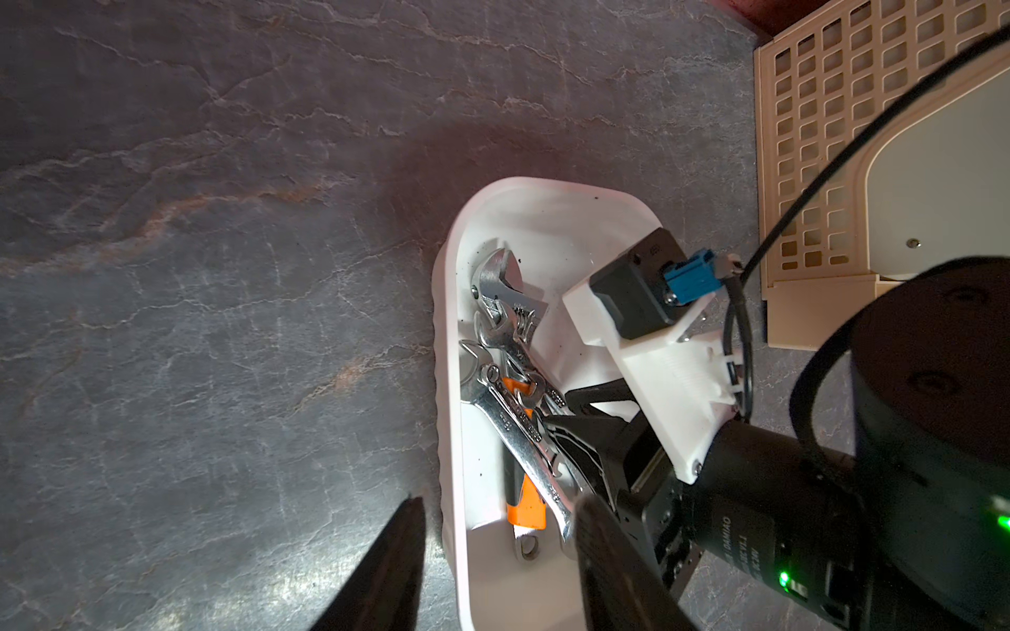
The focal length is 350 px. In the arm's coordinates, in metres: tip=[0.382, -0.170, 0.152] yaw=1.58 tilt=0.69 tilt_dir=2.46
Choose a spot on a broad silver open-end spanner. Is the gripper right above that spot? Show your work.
Broad silver open-end spanner: pixel (534, 450)
Going straight down, the gripper lands at: (396, 410)
Offset right in the picture ≈ 0.088 m
Offset up in the picture ≈ -0.030 m
Picture right, in the arm's axes = (cos(yaw), sin(yaw)) = (cos(1.58), sin(1.58)) = (-0.009, 1.000)
Picture up, in the arm's axes = (-sin(yaw), cos(yaw)) = (-1.000, -0.009)
Move = offset right × picture right + offset up × picture up = 0.088 × (-0.009, 1.000) + (-0.030) × (-1.000, -0.009) = (0.029, 0.088) m
Target = tip + move = (0.382, -0.170) + (0.029, 0.088) = (0.411, -0.082) m
Distance to move = √(0.029² + 0.088²) = 0.093 m
Lined up (within 0.02 m)? 0.093 ≥ 0.02, so no
